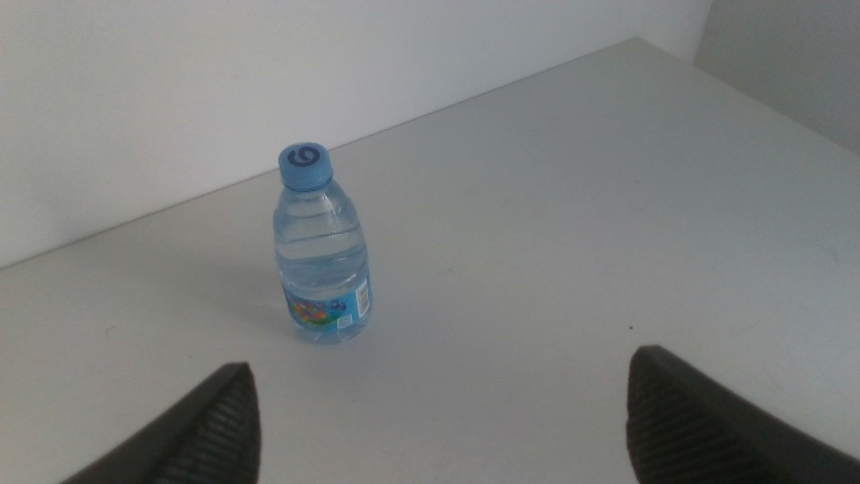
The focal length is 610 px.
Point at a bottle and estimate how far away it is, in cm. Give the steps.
Position in the image: (320, 249)
Edge pixels: (275, 252), (362, 232)
Span in the image = √((362 - 275)² + (252 - 232)²) = 89 px
Physical span ≈ 5.9 cm
Distance = focal length × physical span / span in the image = 610 × 5.9 / 89 = 40.4 cm
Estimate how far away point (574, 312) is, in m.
0.496
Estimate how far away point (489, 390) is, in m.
0.443
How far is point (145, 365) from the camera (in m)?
0.463
